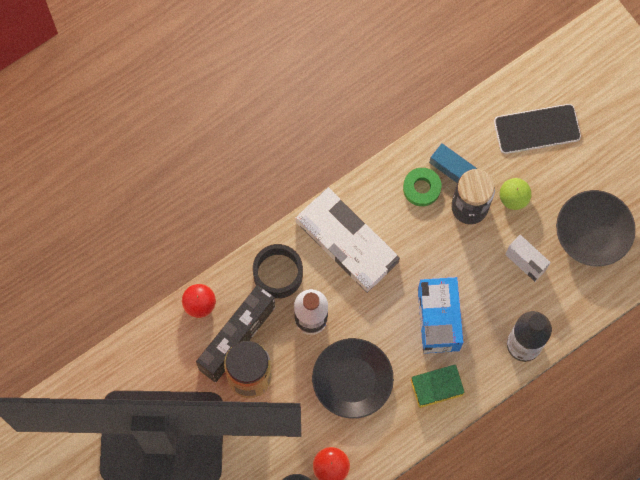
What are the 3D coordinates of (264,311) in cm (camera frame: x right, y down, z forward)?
(-10.0, 12.9, 308.9)

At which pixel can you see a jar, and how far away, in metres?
[473,196], 3.085 metres

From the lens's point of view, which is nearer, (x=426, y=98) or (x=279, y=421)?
(x=279, y=421)

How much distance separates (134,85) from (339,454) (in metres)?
1.284

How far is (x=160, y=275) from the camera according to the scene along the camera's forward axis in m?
3.863

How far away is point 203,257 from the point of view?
12.713 feet

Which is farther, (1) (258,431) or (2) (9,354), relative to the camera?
(2) (9,354)

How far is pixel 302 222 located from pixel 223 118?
0.848m

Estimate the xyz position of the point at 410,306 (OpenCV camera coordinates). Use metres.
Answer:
(0.168, 0.123, 3.171)

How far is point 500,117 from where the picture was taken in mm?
3260

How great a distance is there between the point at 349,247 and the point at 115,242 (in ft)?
2.913

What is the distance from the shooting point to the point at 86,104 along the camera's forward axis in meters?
3.969

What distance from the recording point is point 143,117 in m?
3.962

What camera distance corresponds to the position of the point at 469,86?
398.6cm

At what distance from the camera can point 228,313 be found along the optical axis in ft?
10.386

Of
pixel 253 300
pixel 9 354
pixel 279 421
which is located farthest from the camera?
pixel 9 354

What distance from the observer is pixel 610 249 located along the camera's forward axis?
319.4 centimetres

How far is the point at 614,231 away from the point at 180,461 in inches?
35.94

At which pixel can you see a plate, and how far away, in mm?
[352, 378], 3131 mm
